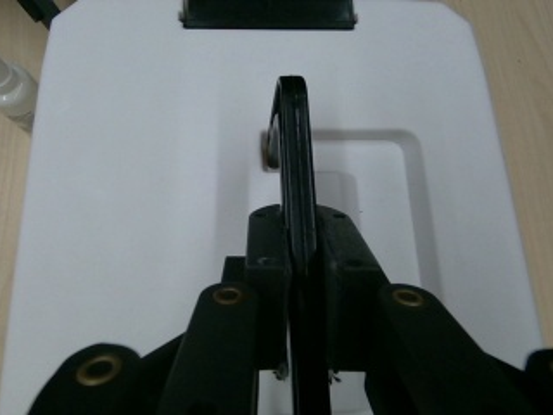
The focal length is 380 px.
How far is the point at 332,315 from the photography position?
7.6cm

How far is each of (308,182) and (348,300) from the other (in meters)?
0.030

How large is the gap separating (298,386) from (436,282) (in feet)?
0.276

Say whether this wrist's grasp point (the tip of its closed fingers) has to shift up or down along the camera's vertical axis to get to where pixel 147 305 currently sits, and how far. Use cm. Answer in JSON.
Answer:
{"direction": "down", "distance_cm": 2.6}

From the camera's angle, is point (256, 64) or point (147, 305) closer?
point (147, 305)

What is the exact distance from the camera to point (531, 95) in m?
0.332

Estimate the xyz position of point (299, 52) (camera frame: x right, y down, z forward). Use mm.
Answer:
(10, -64, 155)

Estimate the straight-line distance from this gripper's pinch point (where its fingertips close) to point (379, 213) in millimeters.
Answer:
53

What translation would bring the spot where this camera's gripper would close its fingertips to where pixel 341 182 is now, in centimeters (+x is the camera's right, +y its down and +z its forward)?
(2.1, -1.6, 3.3)

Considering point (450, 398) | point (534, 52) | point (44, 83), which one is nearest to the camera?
point (450, 398)

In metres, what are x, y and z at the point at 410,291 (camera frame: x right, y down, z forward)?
(0.025, 0.016, 0.071)

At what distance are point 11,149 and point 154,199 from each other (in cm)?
20.1

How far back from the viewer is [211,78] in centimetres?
15.0

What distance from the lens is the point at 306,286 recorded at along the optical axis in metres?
0.083

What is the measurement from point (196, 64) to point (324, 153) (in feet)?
0.208

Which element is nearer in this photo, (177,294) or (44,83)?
(177,294)

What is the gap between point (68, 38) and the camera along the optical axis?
5.95 inches

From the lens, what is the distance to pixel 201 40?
15.5cm

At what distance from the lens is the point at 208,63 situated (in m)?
0.152

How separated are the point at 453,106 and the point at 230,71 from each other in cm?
9.5

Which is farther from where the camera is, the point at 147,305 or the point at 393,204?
the point at 393,204

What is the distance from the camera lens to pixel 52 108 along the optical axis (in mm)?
144

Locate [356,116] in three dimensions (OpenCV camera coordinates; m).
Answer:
(0.032, -0.036, 0.152)

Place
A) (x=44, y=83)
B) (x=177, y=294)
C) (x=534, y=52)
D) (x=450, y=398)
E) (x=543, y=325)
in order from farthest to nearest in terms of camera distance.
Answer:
(x=534, y=52) > (x=543, y=325) > (x=44, y=83) > (x=177, y=294) > (x=450, y=398)

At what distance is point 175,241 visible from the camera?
0.137 m

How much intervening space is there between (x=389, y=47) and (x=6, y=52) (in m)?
0.295

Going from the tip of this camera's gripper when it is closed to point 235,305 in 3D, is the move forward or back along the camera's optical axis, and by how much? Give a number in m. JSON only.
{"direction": "back", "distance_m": 0.046}
